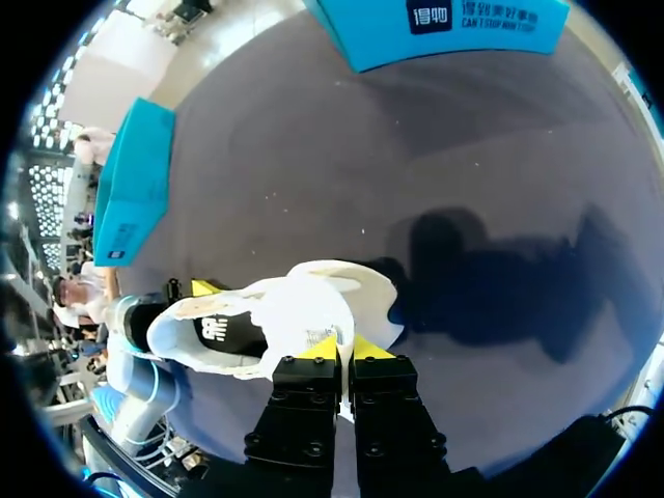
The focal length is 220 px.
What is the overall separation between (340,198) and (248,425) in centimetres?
40.1

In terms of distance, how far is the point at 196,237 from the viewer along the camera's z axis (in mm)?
284

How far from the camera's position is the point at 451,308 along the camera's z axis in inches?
7.18

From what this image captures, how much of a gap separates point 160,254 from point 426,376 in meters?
0.504

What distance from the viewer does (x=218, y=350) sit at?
0.223 m

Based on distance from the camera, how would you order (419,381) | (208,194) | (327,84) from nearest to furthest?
1. (419,381)
2. (327,84)
3. (208,194)

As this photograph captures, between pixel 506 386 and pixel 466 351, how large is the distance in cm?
7.9

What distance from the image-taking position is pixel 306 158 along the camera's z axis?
224 mm

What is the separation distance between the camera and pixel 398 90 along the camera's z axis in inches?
7.48

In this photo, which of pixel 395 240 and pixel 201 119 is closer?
pixel 395 240

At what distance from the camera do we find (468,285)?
0.582 ft

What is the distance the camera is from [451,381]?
7.06 inches

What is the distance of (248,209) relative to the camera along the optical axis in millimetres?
249

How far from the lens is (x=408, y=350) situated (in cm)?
19.4

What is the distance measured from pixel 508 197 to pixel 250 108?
35.6 centimetres

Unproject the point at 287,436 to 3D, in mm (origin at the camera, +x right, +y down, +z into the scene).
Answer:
(-19, 57, 49)

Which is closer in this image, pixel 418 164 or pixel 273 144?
pixel 418 164

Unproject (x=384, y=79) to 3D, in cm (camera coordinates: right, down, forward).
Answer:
(4.5, -20.7, 19.4)

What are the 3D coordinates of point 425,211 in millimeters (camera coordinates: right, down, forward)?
(73, -40, 188)

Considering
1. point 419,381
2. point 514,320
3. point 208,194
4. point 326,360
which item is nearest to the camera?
point 326,360

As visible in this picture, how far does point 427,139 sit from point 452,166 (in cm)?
3.7

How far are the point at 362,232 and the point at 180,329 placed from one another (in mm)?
256

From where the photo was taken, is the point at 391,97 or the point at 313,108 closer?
the point at 391,97
